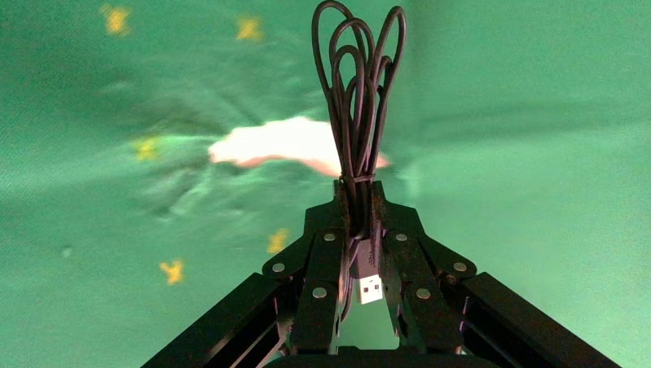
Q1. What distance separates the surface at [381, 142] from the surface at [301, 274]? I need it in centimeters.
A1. 13.9 centimeters.

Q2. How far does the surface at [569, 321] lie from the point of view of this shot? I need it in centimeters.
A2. 27.3 centimeters.

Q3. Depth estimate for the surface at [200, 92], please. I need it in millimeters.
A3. 201 millimeters.

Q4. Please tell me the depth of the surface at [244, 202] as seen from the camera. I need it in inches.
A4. 8.4 inches.

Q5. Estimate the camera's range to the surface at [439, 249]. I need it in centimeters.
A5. 10.8 centimeters.

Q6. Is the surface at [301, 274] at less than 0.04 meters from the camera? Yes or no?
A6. No.

